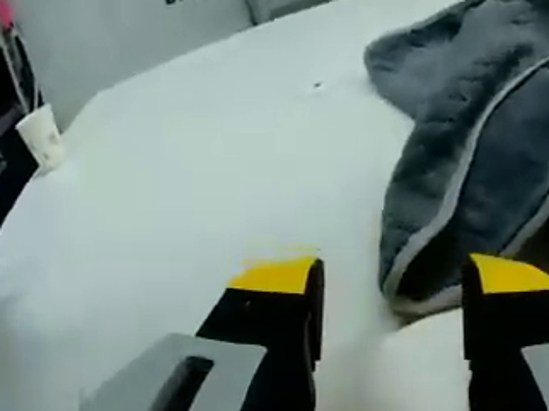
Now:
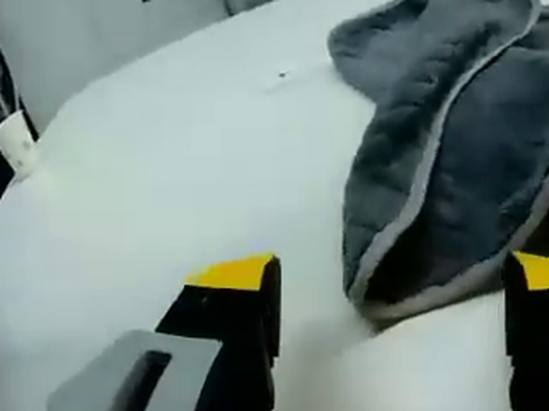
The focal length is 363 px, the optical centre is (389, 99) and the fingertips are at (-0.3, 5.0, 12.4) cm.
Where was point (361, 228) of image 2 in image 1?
[398, 230]
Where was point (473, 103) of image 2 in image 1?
[504, 121]
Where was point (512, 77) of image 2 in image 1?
[540, 97]
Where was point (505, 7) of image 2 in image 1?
[533, 30]
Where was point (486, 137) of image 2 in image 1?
[514, 152]
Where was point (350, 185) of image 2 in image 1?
[390, 192]
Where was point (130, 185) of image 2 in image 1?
[161, 182]
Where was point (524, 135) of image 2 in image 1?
[546, 151]
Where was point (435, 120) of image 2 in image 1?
[469, 136]
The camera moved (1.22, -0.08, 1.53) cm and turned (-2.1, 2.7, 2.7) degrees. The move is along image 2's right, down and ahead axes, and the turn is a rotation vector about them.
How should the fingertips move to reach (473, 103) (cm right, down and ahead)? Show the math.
In image 1: (504, 121)
Lens distortion: too large to triangulate
Depth by eye ≈ 21.2 cm
Right of the camera = (x − centre x) × depth / focal length = (473 − 389) × 21.2 / 363 = 4.9 cm
Down from the camera = (y − centre y) × depth / focal length = (103 − 99) × 21.2 / 363 = 0.2 cm
From the fingertips = (right, down, depth) − fingertips = (4.9, 0.2, 21.2) − (-0.3, 5.0, 12.4) = (5.2, -4.8, 8.8) cm
Between the fingers? no
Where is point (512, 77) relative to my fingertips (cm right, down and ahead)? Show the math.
In image 1: (540, 97)
Lens distortion: small
Without the rotation = (540, 97) rotated by (2.1, -2.7, -2.7) degrees = (520, 77)
Disparity in x = 520 − 512 = 8 px, too small to triangulate
Depth by eye ≈ 21.3 cm
Right of the camera ≈ 7.5 cm
Down from the camera ≈ -1.3 cm
From the fingertips = (right, down, depth) − fingertips = (7.5, -1.3, 21.3) − (-0.3, 5.0, 12.4) = (7.8, -6.3, 8.9) cm
Between the fingers? no
